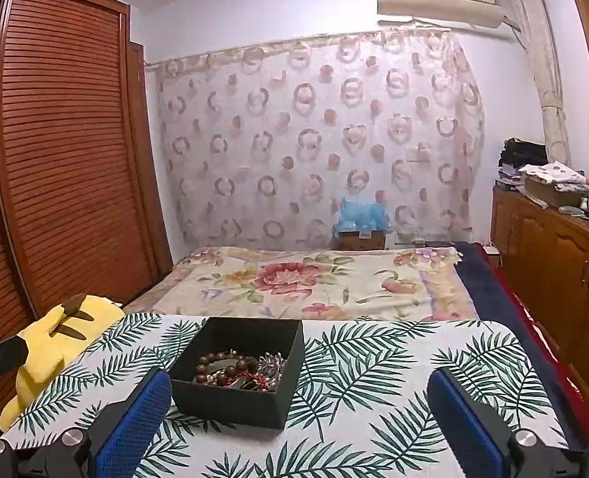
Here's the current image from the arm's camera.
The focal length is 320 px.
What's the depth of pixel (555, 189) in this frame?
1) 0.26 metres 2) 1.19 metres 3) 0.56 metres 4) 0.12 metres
2

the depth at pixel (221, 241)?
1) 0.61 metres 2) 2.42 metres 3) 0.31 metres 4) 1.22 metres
2

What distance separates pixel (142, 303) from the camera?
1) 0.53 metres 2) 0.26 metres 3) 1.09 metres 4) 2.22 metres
3

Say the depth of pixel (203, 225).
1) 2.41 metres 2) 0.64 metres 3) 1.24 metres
1

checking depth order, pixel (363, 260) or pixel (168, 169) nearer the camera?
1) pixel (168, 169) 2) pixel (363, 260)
2

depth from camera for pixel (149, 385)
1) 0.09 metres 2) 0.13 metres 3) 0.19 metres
1

